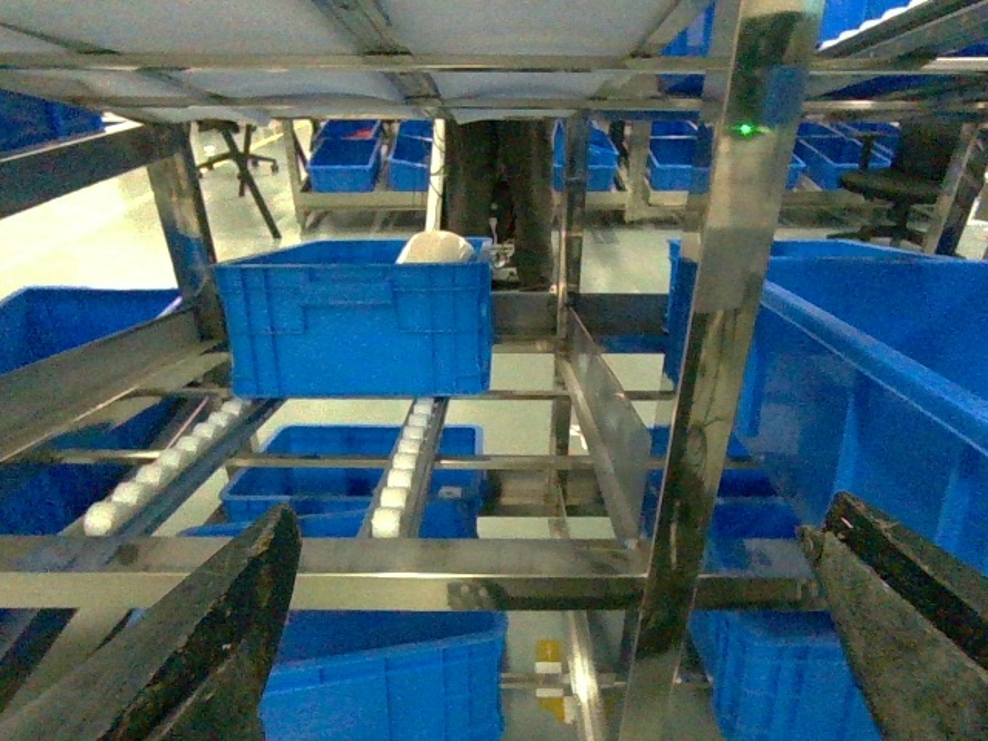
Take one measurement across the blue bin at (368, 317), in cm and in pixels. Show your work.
Real size ≈ 30.7 cm
Edge pixels: (228, 319), (490, 316)
Size in the image = √((490 - 228)² + (319 - 316)²) = 262 px
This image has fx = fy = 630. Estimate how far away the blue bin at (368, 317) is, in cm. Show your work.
Depth = focal length · real size / size in the image = 630 · 30.7 / 262 = 73.8 cm
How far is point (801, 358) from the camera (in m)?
0.47
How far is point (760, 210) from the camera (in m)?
0.32
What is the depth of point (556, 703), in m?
1.10
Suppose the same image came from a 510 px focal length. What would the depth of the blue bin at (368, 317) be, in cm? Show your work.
Depth = focal length · real size / size in the image = 510 · 30.7 / 262 = 59.8 cm
